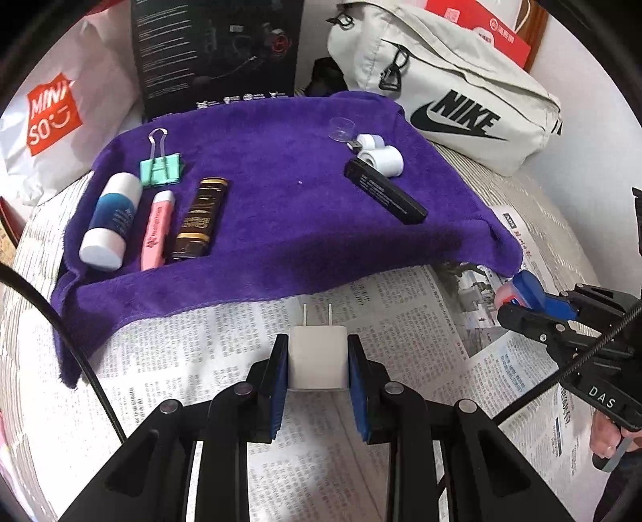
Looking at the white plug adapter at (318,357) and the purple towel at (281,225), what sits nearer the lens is the white plug adapter.
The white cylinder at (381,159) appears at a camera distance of 184 millimetres.
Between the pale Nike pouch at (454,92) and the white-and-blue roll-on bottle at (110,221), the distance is 365 millimetres.
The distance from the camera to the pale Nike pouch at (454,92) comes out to 198 millimetres.
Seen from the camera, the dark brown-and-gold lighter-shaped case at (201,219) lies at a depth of 152 millimetres.
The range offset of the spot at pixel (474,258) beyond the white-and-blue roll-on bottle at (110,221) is 52 millimetres.
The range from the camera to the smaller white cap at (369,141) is 205 millimetres.
